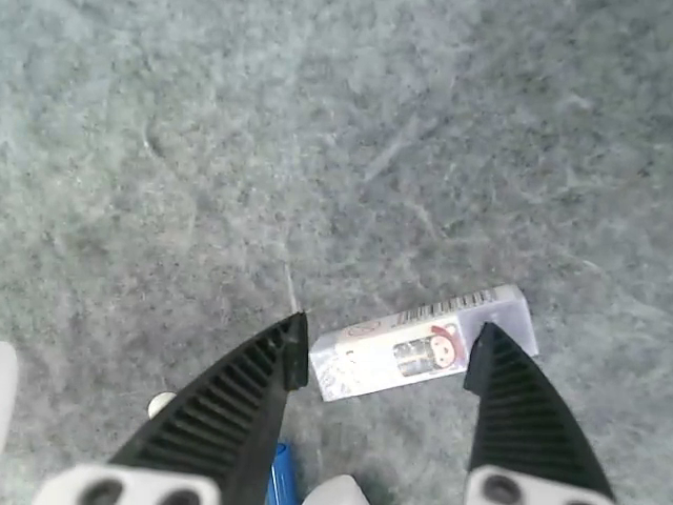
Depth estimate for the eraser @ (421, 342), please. 13.1 centimeters
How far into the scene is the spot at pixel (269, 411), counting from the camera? 10.1 centimeters
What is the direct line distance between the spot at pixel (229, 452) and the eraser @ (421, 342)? 6.3 centimeters
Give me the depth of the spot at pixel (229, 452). 8.4 centimeters
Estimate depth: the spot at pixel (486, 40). 12.7 centimeters
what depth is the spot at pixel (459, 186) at 13.4 centimeters
